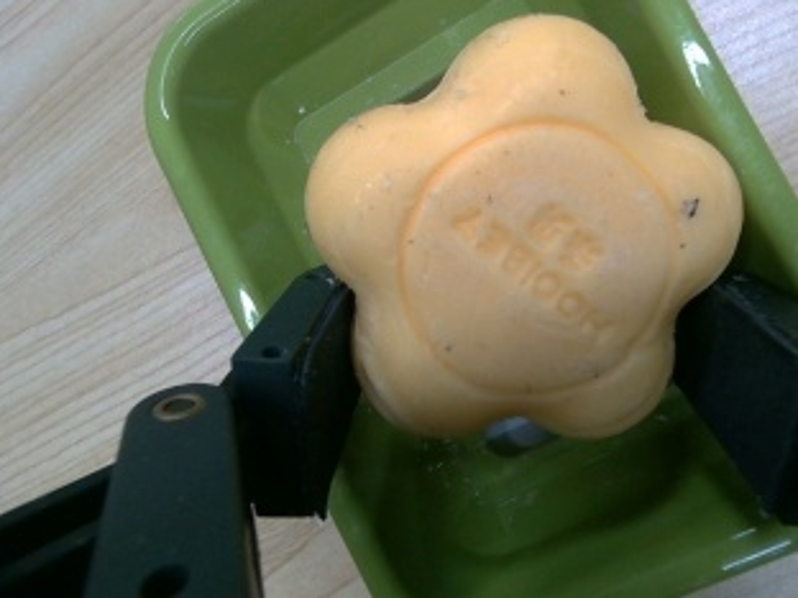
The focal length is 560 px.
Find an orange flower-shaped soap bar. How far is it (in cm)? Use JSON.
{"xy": [523, 215], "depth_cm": 6.4}
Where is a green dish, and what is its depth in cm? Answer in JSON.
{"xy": [622, 514], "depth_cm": 10.4}
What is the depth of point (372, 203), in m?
0.066
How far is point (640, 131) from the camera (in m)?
0.065
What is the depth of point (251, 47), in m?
0.105
